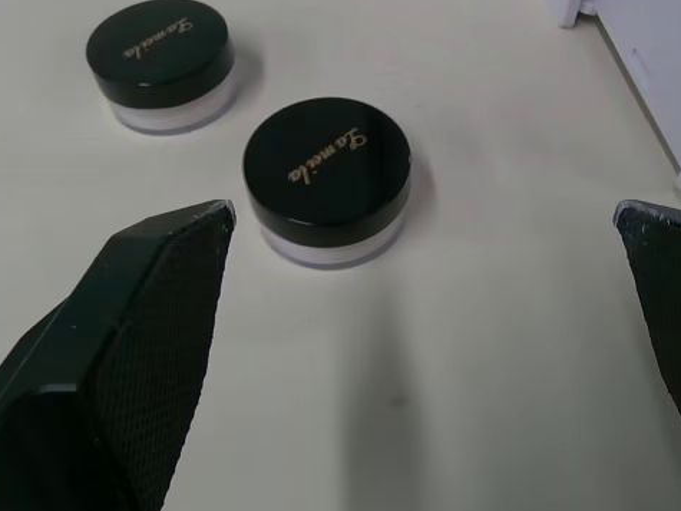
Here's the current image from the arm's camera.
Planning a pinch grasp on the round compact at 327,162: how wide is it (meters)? About 0.052 m, judging by the image.
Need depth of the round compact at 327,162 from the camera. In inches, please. Around 7.3 in.
